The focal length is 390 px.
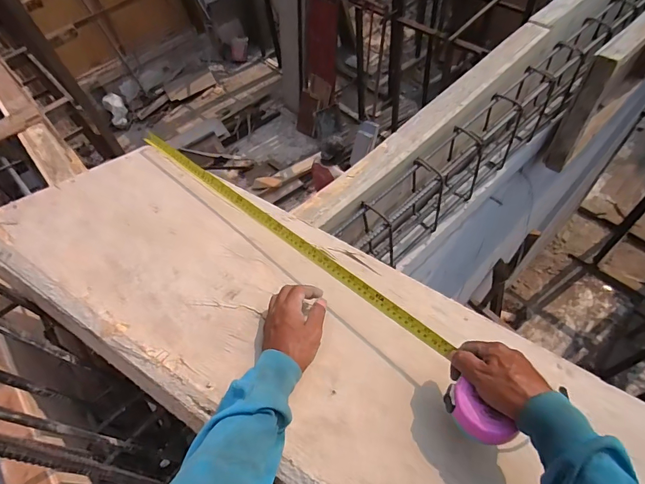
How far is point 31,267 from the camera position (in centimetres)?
58.3

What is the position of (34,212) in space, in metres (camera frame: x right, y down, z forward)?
(-0.489, -0.050, 0.666)

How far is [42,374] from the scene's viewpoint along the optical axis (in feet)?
2.39

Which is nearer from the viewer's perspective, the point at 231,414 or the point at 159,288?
the point at 231,414

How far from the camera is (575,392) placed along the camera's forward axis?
0.54 meters

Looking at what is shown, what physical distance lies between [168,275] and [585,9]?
1395 mm

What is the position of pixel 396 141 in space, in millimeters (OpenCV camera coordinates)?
(177, -240, 933)

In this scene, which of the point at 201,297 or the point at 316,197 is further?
the point at 316,197

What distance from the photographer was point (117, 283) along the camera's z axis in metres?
0.58

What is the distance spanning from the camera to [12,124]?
1049 millimetres

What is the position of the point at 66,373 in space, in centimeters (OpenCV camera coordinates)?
(-48.8, 25.1, 74.7)

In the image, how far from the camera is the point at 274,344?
19.15 inches

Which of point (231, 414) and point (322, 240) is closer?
point (231, 414)

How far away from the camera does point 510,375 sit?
1.328 feet

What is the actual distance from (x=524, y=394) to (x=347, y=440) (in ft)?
0.67

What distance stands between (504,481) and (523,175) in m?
1.19

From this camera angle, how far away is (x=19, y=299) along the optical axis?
586 mm

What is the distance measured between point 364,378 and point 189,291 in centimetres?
28.5

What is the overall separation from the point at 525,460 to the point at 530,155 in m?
1.11

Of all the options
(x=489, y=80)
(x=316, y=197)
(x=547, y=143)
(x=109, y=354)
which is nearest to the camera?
(x=109, y=354)

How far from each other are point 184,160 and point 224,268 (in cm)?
27.1

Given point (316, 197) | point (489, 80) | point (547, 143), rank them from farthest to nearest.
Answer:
point (547, 143) → point (489, 80) → point (316, 197)

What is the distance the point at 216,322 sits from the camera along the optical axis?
0.55m
